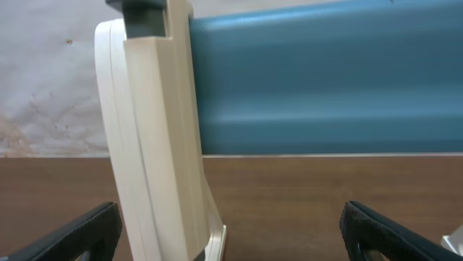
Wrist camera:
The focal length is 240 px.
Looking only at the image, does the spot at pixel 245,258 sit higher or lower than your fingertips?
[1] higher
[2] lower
[2]
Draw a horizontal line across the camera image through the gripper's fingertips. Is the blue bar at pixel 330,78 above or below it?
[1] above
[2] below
[1]
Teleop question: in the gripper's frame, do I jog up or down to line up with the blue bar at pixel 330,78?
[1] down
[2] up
[2]
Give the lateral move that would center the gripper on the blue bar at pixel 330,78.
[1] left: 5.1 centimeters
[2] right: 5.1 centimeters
[2]
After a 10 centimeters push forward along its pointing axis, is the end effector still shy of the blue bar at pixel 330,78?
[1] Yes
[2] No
[2]
